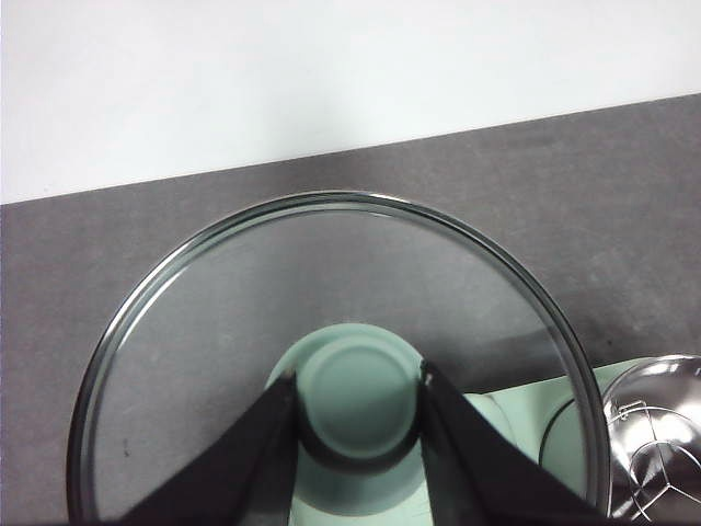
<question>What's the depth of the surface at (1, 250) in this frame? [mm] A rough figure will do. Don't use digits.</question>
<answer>five hundred fourteen millimetres</answer>
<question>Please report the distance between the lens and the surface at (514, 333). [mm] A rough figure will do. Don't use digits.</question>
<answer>four hundred forty-six millimetres</answer>
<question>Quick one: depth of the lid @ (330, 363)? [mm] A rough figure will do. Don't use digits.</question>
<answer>one hundred ten millimetres</answer>
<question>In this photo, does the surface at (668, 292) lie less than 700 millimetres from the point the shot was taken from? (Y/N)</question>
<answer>Y</answer>
